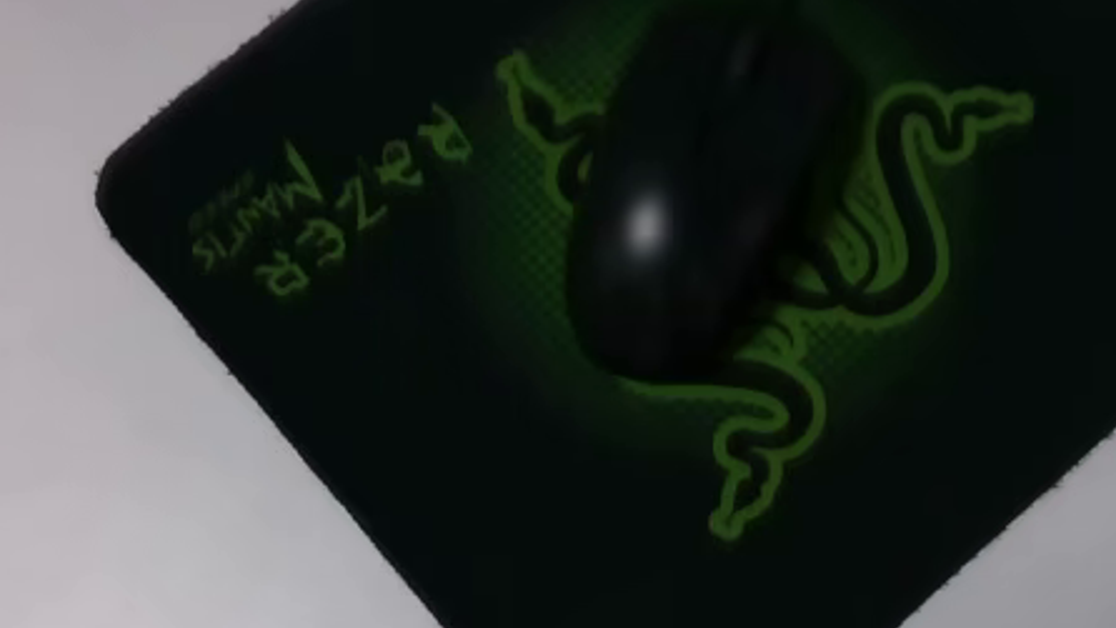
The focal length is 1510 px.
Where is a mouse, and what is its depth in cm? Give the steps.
Position in the image: (736, 106)
Edges: (609, 371), (787, 15)
Size in pixels = sqrt((787 - 609)**2 + (371 - 15)**2) = 398 px
Actual size ~ 11.0 cm
Depth = focal length * actual size / size in pixels = 1510 * 11.0 / 398 = 41.7 cm
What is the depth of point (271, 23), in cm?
44.6
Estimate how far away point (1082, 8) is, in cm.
43.9
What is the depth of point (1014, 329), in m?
0.42
